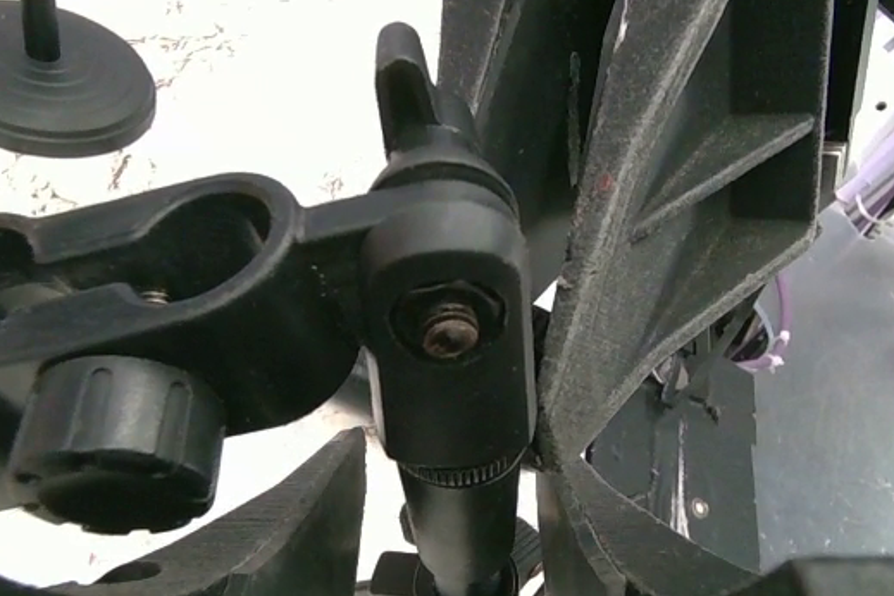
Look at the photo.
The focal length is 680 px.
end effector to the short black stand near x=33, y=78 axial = 0.266m
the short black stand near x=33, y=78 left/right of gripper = left
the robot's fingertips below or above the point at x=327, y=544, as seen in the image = above
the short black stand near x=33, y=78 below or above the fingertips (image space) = above
